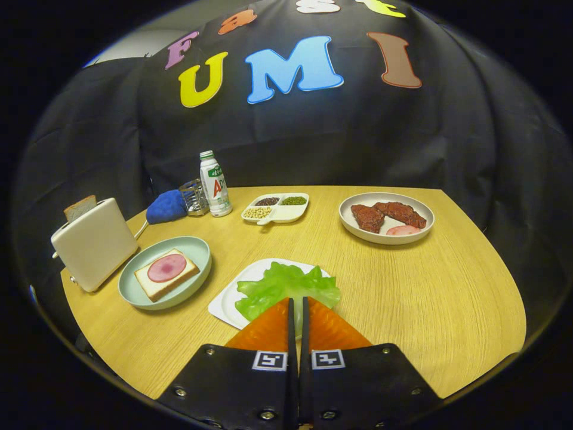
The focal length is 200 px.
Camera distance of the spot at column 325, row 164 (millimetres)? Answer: 620 mm or so.
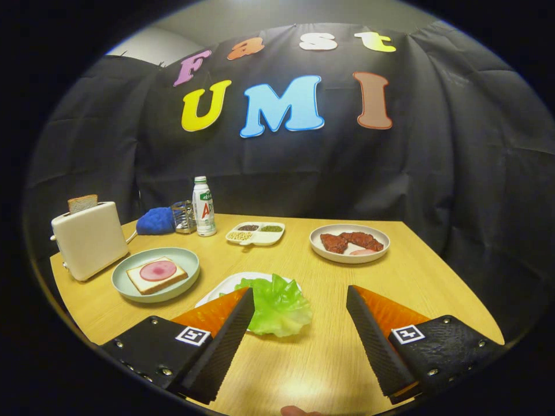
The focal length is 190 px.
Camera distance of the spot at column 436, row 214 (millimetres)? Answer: 493 mm or so.
